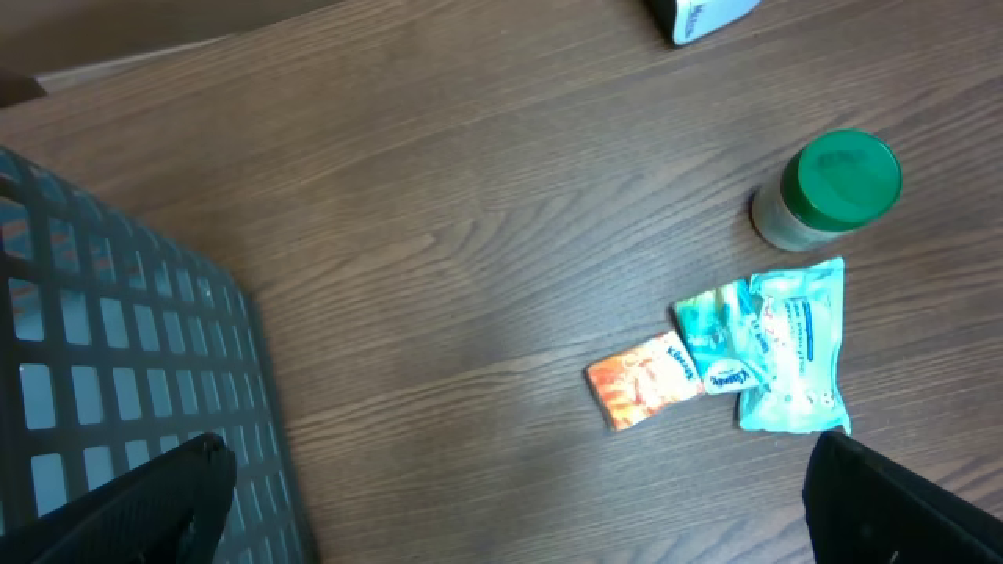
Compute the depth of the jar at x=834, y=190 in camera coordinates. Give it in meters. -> About 0.33 m.
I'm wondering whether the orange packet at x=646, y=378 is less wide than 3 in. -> yep
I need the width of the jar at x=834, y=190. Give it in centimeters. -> Probably around 6 cm.
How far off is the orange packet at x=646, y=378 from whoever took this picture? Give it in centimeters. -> Its depth is about 37 cm.
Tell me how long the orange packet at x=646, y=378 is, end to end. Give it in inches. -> About 3 in, I think.
